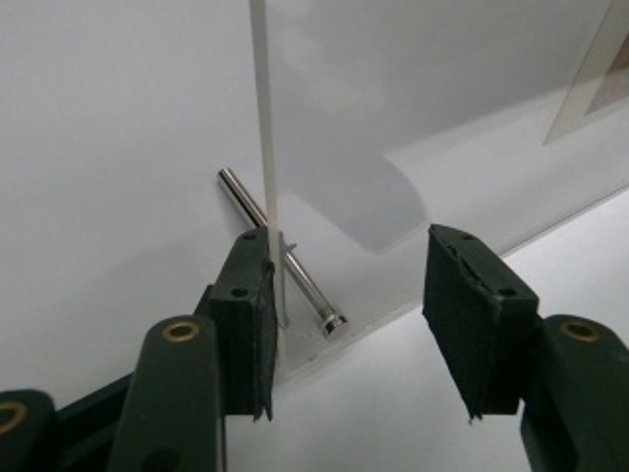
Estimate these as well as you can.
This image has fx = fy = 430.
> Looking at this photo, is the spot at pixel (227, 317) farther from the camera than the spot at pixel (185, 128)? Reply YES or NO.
NO
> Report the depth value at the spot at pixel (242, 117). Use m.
0.162
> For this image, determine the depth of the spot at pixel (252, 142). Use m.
0.157
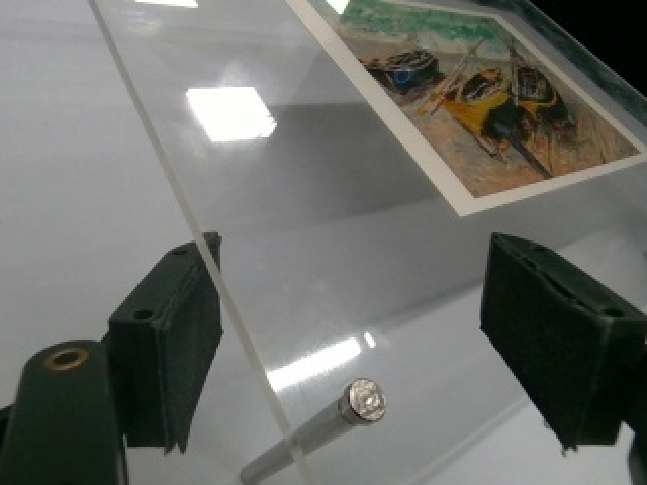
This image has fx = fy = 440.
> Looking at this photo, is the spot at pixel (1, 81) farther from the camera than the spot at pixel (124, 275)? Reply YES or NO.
YES
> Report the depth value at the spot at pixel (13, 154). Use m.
0.155
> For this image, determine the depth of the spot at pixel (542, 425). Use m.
0.180
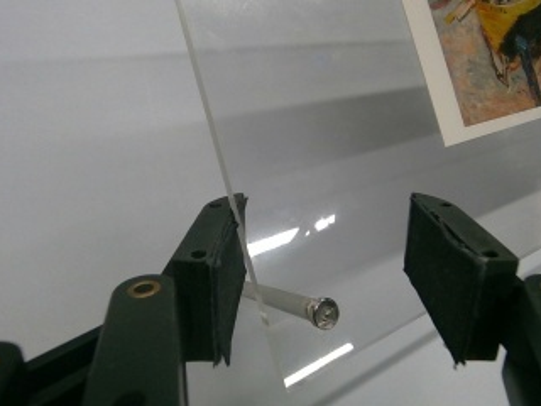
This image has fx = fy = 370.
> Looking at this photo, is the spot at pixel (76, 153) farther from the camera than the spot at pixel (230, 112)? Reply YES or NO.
NO
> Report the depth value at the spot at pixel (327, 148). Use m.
0.209
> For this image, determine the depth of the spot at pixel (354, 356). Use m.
0.146
